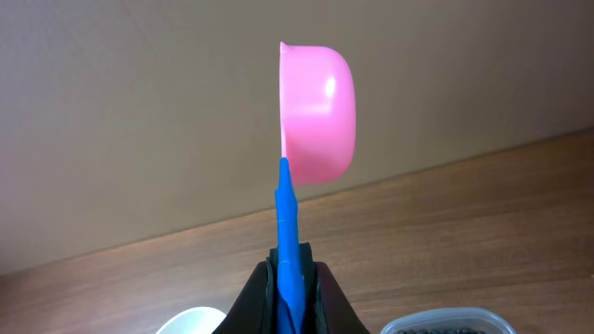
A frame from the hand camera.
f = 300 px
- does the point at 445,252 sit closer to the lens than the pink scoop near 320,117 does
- no
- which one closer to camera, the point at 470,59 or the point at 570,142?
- In this photo, of the point at 470,59 and the point at 570,142, the one closer to the camera is the point at 470,59.
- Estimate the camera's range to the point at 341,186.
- In this image, the depth of the point at 341,186 is roughly 64.3 centimeters.
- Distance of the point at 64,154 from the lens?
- In camera coordinates, the point at 64,154 has a depth of 55.8 centimeters.
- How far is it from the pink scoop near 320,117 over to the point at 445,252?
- Straight-line distance, the pink scoop near 320,117 to the point at 445,252: 45.9 centimeters.
